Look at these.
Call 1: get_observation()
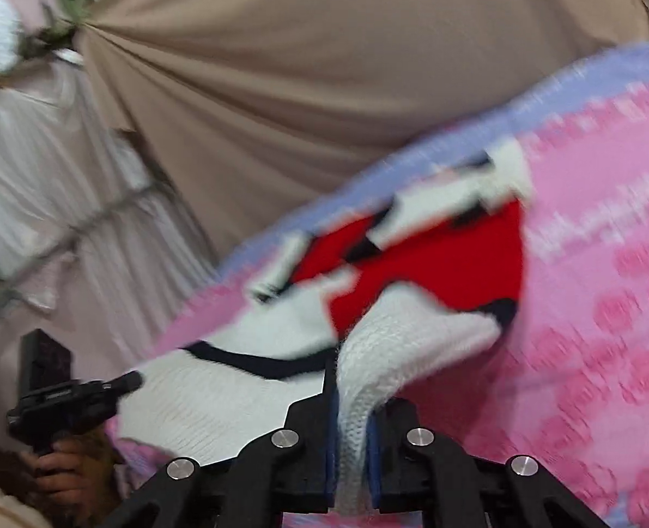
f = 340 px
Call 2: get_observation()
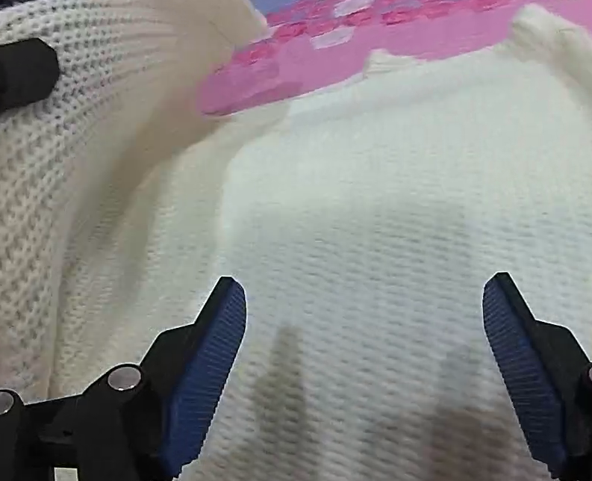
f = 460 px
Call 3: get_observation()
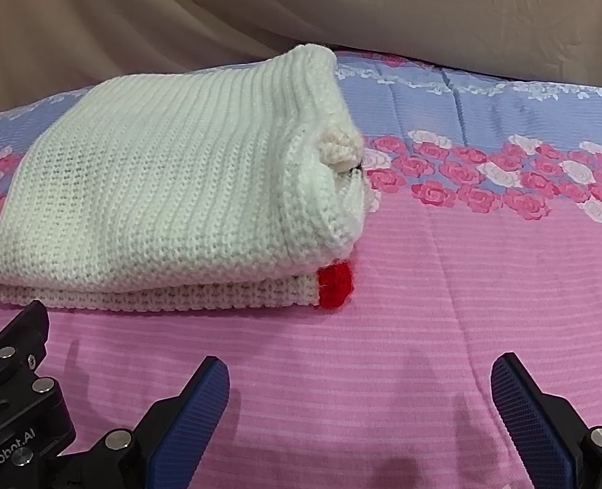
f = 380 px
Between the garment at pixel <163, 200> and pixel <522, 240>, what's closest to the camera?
The garment at pixel <163, 200>.
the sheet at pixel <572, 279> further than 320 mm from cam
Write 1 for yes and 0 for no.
0
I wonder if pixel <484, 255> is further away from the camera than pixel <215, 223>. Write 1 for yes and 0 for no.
1
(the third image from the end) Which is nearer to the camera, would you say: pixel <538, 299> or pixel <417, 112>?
Pixel <538, 299>.
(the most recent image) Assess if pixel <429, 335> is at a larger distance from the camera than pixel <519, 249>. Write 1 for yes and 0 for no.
0
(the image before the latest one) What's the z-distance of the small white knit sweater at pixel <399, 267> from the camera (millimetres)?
Roughly 169 mm from the viewpoint.
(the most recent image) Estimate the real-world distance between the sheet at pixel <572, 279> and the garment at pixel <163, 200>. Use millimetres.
Estimated: 219 mm.
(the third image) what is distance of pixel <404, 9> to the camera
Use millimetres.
421 mm, roughly.
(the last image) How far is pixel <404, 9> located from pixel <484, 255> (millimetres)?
Roughly 392 mm in a straight line.
